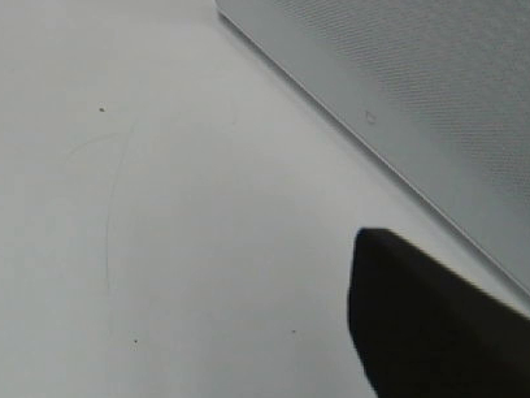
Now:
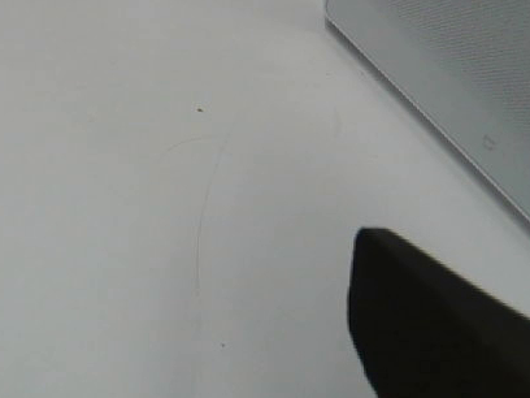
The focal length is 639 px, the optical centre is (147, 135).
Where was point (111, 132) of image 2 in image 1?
[13, 139]
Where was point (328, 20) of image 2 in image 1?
[219, 12]
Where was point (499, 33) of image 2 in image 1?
[366, 14]
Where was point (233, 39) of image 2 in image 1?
[130, 37]
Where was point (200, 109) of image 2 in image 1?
[102, 109]
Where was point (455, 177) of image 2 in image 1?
[345, 153]
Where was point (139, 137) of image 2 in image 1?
[42, 142]
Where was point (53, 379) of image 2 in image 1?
out of view
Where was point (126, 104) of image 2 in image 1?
[27, 110]
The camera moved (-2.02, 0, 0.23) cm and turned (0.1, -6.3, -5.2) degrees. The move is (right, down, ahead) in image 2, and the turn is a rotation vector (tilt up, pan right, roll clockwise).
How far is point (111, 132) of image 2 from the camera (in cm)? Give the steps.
In image 1: (13, 139)
Lens distortion: small
Without the rotation = (13, 139) rotated by (-0.1, 6.3, 5.2) degrees = (85, 131)
Parallax in x = 85 - 111 = -26 px
Pixels from centre = 85 - 147 = -62 px
Depth = (focal length * move right - pixels from centre * move ahead) / parallax = (639 * (-2.02) - (-62) * 0.23) / (-26) = (-1290.78 - (-14.26)) / (-26) = -1276.52 / (-26) = 49.1 cm
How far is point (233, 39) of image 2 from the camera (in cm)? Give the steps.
In image 1: (130, 37)
Lens distortion: small
Without the rotation = (130, 37) rotated by (-0.1, 6.3, 5.2) degrees = (209, 40)
Parallax in x = 209 - 233 = -24 px
Pixels from centre = 209 - 147 = 62 px
Depth = (focal length * move right - pixels from centre * move ahead) / parallax = (639 * (-2.02) - 62 * 0.23) / (-24) = (-1290.78 - 14.26) / (-24) = -1305.04 / (-24) = 54.4 cm
